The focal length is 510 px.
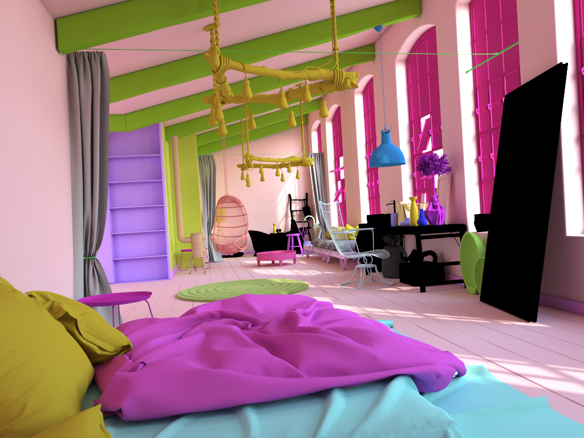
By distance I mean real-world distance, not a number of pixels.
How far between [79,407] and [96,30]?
368 cm

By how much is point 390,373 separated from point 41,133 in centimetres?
327

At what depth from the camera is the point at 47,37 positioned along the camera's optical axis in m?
4.30

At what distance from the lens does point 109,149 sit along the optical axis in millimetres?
9476

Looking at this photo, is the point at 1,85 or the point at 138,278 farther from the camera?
the point at 138,278

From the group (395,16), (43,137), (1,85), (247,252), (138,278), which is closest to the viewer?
(1,85)

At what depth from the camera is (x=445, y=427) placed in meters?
1.97

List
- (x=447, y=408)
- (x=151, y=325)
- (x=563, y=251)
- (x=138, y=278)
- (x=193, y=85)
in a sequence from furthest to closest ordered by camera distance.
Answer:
(x=138, y=278), (x=193, y=85), (x=563, y=251), (x=151, y=325), (x=447, y=408)

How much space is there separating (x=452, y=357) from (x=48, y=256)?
3072 millimetres

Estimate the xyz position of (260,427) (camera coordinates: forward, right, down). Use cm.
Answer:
(196, -12, 79)

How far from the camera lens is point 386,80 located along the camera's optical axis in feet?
28.8

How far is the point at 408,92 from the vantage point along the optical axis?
331 inches

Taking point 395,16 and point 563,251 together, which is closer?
point 563,251

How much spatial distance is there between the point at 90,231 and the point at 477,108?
4792mm

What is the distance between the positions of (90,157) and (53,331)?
3036 mm

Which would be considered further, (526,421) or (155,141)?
(155,141)

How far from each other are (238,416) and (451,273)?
5.39 metres

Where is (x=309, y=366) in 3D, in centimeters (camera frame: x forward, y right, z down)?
(229, 8, 64)

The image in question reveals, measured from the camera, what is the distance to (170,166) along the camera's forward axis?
11.6 m

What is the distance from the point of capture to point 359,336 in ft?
8.56

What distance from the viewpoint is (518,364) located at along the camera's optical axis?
3232mm

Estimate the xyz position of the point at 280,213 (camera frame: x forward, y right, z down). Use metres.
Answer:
(15.31, -0.34, -0.36)

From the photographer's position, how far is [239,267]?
36.0ft
